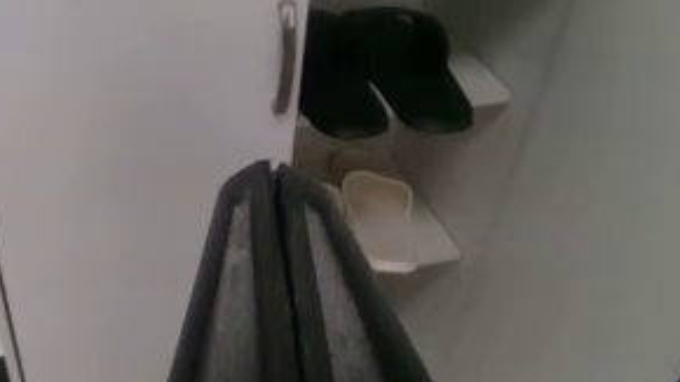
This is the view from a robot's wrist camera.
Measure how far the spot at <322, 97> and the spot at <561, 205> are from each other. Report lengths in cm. 21.0 cm
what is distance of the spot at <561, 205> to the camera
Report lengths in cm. 65.2 cm
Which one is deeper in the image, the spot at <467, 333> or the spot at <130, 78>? the spot at <467, 333>
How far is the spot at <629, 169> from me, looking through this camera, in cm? 58.4 cm
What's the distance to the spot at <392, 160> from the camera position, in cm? 90.3 cm
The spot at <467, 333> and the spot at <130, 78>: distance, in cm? 47.8 cm
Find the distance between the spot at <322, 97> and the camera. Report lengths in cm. 62.1 cm
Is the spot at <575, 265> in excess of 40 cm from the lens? yes
